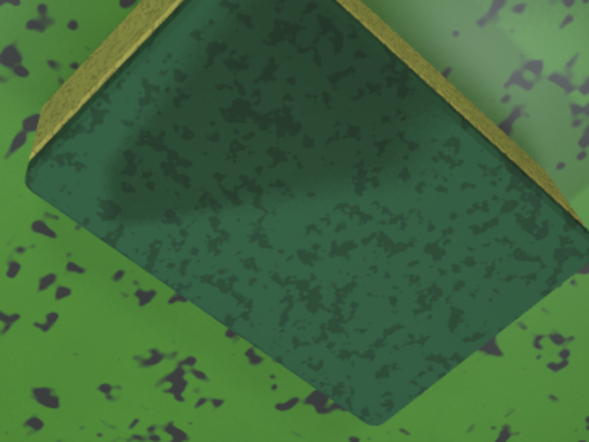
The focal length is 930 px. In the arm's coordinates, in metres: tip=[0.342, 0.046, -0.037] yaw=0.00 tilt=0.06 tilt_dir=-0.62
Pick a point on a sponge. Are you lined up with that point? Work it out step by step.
Sponge: pixel (304, 173)
Going straight down, the gripper lands at: (266, 226)
Gap right in the image ≈ 0.007 m
Gap up in the image ≈ 0.011 m
Image right, in the arm's axes = (cos(yaw), sin(yaw)) = (cos(0.00), sin(0.00)) = (1.000, 0.000)
Image up, in the arm's axes = (-sin(yaw), cos(yaw)) = (0.000, 1.000)
Move = gap right * image right + gap up * image up = 0.007 * (1.000, 0.000) + 0.011 * (0.000, 1.000) = (0.007, 0.011) m
Target = tip + move = (0.342, 0.046) + (0.007, 0.011) = (0.349, 0.057) m
Distance to move = sqrt(0.007^2 + 0.011^2) = 0.013 m
Lined up (within 0.02 m)? 0.013 < 0.02, so yes
